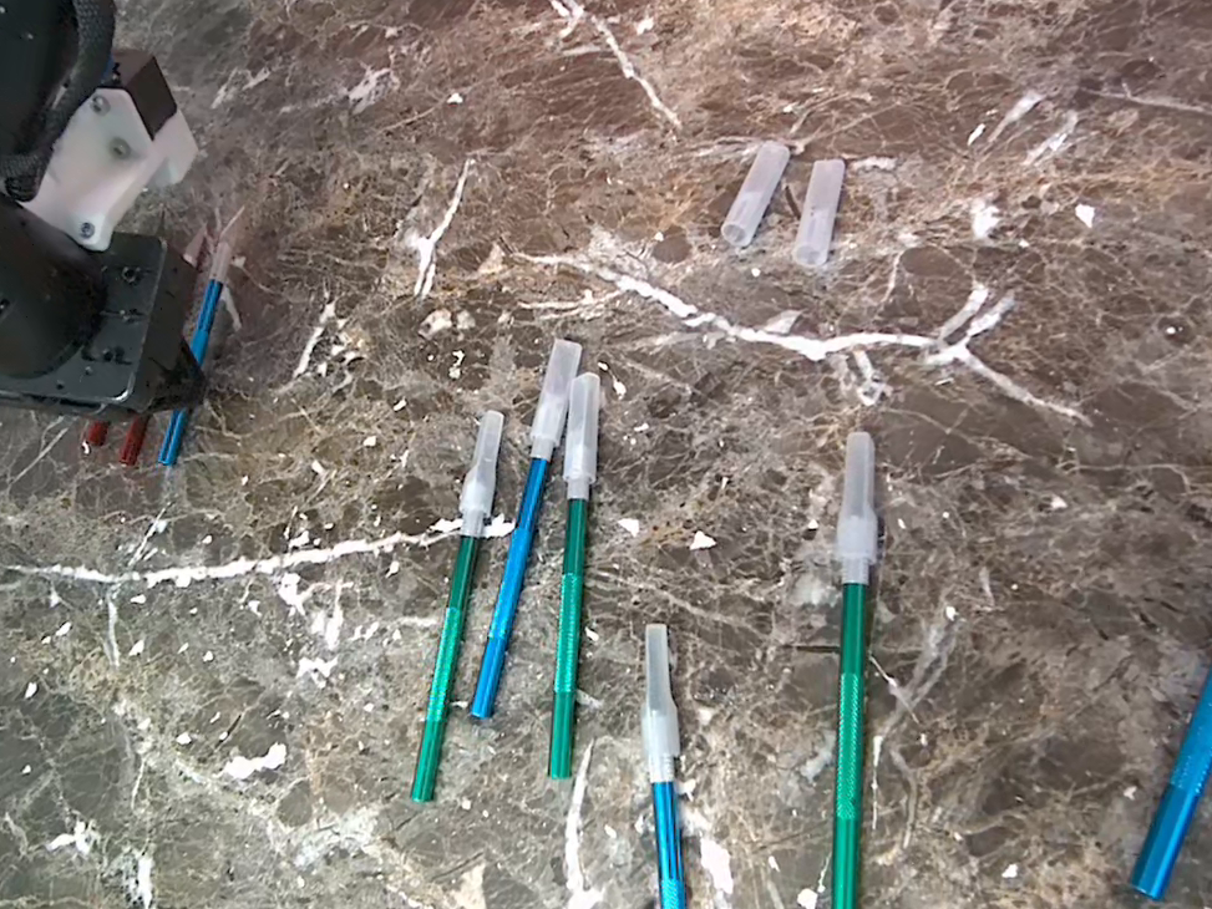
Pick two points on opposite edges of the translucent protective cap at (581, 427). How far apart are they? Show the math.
Real size ≈ 4.7 cm
Endpoints: (578, 499), (584, 374)
Size in pixels = √((584 − 578)² + (499 − 374)²) = 125 px
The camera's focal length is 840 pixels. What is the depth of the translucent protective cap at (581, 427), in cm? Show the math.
Distance = focal length × real size ÷ size in pixels = 840 × 4.7 ÷ 125 = 31.6 cm
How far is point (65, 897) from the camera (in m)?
0.36
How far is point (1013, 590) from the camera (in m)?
0.26
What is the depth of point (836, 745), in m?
0.26
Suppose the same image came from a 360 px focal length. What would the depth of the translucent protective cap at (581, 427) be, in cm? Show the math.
Distance = focal length × real size ÷ size in pixels = 360 × 4.7 ÷ 125 = 13.5 cm
